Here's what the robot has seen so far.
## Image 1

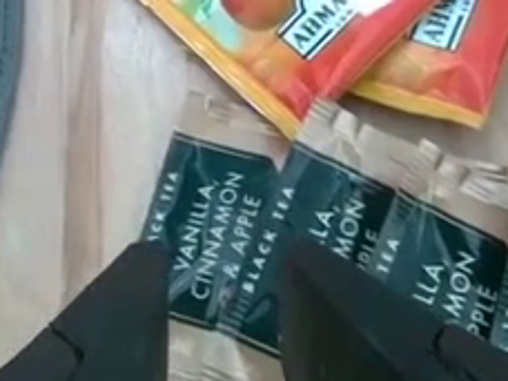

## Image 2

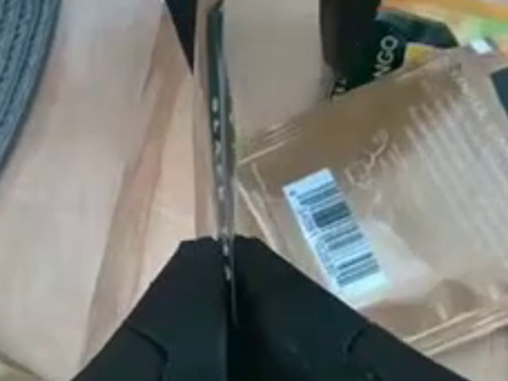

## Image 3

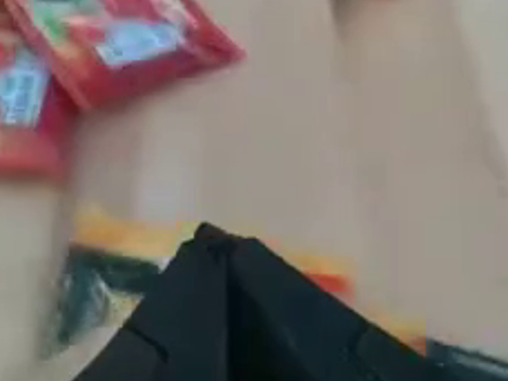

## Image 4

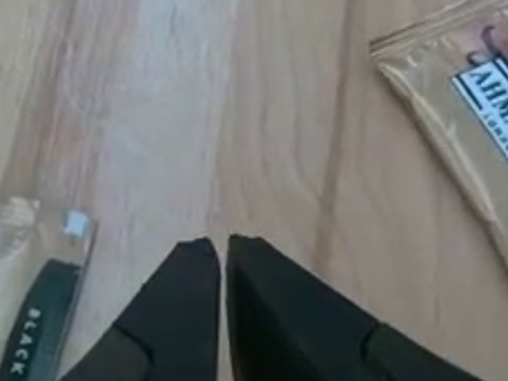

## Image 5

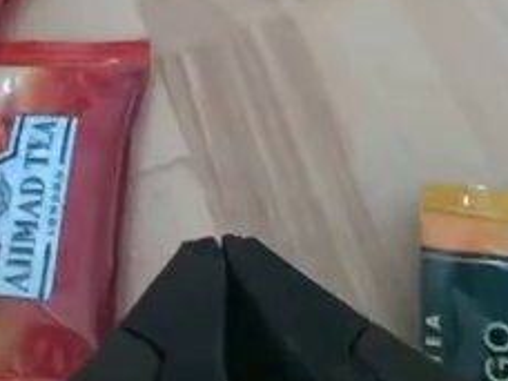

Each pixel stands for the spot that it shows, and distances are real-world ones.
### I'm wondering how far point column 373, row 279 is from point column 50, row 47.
72 millimetres

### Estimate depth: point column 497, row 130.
126 millimetres

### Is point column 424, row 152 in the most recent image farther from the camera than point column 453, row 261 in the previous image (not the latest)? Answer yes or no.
No

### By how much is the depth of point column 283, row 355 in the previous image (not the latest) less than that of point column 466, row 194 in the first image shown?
76 millimetres

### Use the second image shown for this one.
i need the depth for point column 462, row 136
176 millimetres

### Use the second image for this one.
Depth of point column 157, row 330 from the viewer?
74 millimetres

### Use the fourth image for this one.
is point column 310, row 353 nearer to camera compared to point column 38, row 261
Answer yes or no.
Yes

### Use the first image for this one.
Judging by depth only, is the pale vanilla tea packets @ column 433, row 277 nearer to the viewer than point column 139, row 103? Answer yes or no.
Yes

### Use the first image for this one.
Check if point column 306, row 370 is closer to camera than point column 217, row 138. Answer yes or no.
Yes

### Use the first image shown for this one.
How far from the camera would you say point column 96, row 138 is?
182 millimetres

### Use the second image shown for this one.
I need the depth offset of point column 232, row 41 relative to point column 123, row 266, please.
28 millimetres

